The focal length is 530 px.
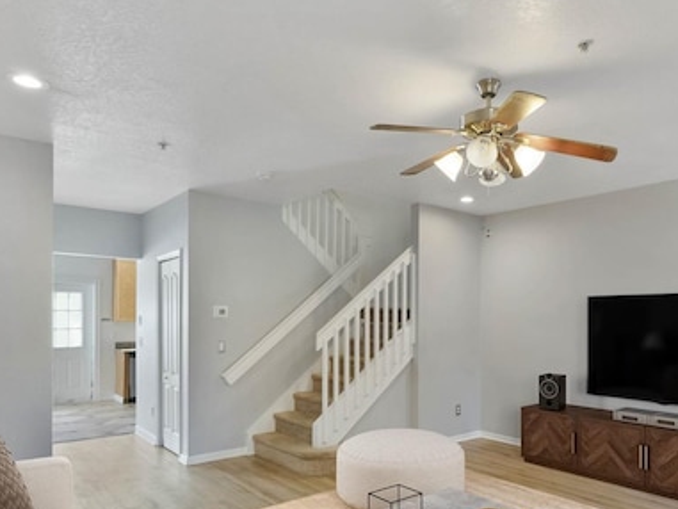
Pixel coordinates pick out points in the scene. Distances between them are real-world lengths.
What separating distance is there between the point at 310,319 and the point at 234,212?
139 centimetres

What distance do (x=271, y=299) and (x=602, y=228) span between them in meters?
3.36

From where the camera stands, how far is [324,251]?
6.05m

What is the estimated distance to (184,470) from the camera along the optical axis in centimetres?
466

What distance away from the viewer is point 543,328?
5.12m

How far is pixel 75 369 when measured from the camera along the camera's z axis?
8785mm

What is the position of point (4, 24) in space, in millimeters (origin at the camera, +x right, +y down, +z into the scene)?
(-1283, -883, 2333)

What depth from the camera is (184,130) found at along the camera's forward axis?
350 cm

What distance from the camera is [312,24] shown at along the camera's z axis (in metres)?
2.20

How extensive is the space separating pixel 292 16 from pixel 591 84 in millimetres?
1473

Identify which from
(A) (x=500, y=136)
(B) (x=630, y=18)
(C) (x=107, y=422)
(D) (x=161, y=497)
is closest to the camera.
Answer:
(B) (x=630, y=18)

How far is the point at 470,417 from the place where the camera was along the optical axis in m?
5.64

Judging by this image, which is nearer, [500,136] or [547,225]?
[500,136]

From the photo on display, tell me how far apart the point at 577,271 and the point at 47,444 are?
4530 millimetres

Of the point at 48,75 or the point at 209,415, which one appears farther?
the point at 209,415

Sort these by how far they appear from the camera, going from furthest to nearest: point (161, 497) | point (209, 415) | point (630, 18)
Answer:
point (209, 415), point (161, 497), point (630, 18)

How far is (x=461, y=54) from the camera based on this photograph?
2.34 metres

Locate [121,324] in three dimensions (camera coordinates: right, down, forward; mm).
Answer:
(-3510, 1201, 9111)

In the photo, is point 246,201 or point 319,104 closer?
point 319,104

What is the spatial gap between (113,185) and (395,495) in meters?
3.91

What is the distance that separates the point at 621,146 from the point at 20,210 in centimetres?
399

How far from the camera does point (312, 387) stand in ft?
18.5

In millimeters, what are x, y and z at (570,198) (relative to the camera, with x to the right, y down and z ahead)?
(2269, -542, 4961)
